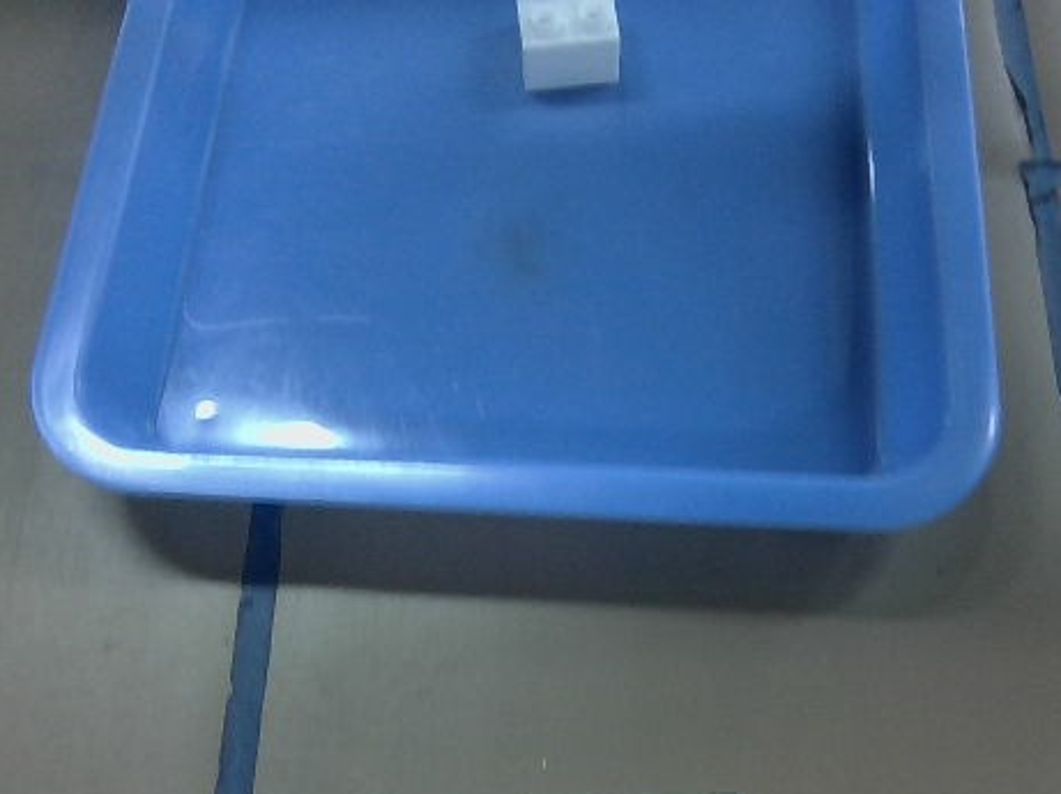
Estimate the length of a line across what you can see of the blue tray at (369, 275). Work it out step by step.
Physical span: about 26.0 cm
Edge pixels: (63, 265), (983, 265)
Apparent span = 983 - 63 = 920 px
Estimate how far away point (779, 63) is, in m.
0.368
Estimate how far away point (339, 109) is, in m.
0.365
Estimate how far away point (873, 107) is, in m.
0.353
